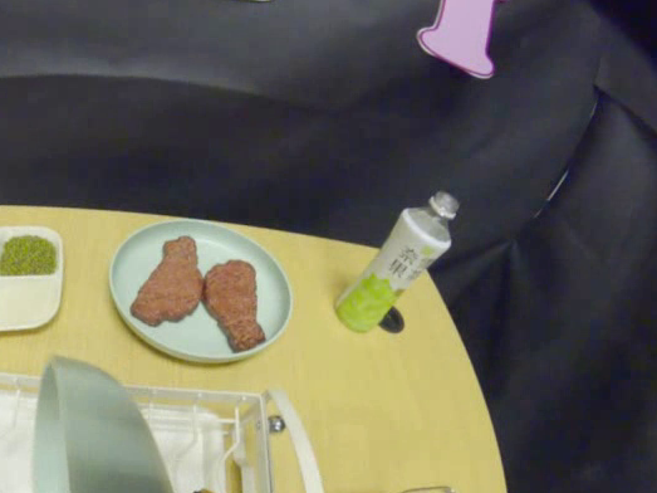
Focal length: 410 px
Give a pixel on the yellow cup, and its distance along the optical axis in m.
I don't see any yellow cup in this image.
